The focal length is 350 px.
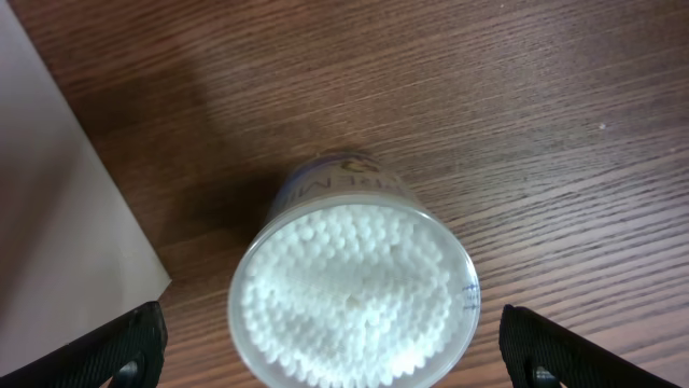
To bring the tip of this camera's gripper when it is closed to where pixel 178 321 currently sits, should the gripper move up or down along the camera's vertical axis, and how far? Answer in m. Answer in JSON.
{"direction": "down", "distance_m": 0.041}

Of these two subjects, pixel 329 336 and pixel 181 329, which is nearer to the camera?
pixel 329 336

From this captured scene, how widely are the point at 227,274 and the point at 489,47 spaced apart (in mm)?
180

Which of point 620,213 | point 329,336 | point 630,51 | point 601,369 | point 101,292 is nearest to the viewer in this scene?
point 601,369

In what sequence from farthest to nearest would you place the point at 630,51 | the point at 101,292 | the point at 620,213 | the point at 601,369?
the point at 620,213
the point at 630,51
the point at 101,292
the point at 601,369

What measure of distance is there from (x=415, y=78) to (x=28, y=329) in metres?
0.179

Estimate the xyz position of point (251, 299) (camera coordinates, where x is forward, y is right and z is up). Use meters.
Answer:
(0.111, -0.029, -0.034)

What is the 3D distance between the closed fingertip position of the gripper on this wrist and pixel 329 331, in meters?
0.023

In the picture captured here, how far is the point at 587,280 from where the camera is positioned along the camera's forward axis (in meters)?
0.208

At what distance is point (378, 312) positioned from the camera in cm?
11.4

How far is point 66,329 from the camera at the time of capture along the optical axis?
12.6 cm

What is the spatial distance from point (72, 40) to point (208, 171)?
0.271ft

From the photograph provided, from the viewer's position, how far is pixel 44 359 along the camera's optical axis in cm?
6.2

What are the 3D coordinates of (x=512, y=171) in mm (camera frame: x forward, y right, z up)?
(185, 92, 11)

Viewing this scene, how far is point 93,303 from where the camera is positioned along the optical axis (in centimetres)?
14.1

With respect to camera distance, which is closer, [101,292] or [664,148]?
[101,292]

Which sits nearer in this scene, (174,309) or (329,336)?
(329,336)

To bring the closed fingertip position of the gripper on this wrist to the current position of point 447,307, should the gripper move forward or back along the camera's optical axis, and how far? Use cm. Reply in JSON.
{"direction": "forward", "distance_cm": 1.8}

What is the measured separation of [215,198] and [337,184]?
93mm

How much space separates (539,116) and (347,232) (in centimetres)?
13.2

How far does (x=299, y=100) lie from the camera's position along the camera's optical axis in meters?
0.170

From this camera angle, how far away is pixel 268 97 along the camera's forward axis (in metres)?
0.169

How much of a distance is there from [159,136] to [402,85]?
12.2 cm

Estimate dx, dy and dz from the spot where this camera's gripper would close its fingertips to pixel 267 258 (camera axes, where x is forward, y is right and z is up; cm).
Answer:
(1.3, -2.2, 1.5)

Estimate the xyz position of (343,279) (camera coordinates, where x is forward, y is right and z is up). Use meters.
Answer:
(0.111, 0.001, -0.027)

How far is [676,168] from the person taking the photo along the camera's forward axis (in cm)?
18.9

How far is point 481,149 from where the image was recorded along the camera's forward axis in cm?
18.1
